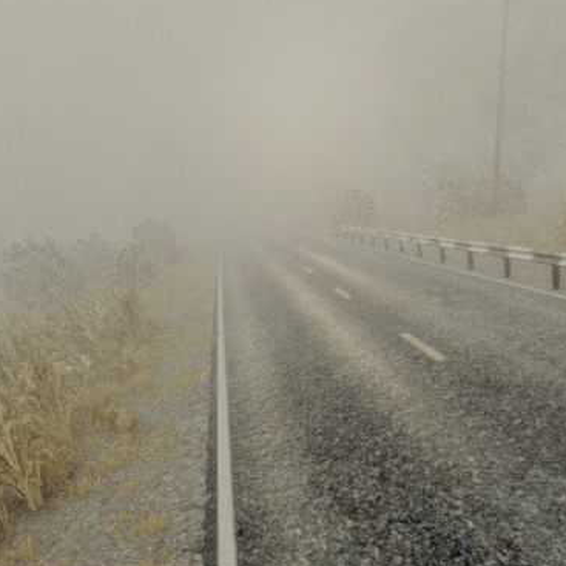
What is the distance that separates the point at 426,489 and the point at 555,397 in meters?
2.46

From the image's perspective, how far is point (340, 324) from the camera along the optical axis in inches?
441

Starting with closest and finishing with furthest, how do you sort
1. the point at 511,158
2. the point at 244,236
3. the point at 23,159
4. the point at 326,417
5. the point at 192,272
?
the point at 326,417
the point at 192,272
the point at 511,158
the point at 244,236
the point at 23,159

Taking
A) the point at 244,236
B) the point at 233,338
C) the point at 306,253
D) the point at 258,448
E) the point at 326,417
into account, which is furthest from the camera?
the point at 244,236

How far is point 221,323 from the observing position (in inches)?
559

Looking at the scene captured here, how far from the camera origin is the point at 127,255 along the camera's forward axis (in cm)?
2587

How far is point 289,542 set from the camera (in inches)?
169

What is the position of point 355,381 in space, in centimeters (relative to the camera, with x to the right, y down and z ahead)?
(114, 160, 771)

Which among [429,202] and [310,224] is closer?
[429,202]

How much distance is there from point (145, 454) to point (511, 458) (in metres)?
4.95

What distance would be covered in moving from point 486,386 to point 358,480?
2.64m

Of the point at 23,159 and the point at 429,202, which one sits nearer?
the point at 429,202

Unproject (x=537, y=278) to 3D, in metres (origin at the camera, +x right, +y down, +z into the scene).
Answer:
(6.53, -0.01, 13.19)

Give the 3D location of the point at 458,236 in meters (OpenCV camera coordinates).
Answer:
(6.66, -1.59, 19.65)

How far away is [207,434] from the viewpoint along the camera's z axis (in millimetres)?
7271

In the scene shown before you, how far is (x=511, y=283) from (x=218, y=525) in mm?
10277

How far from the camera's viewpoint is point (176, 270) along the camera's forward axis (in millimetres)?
30572

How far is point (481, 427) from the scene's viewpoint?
5.61m

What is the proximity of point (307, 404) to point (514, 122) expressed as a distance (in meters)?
27.5

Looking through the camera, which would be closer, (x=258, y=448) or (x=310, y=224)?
(x=258, y=448)

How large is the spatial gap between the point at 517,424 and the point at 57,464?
5.97 m

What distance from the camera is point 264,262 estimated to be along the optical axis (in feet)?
83.6
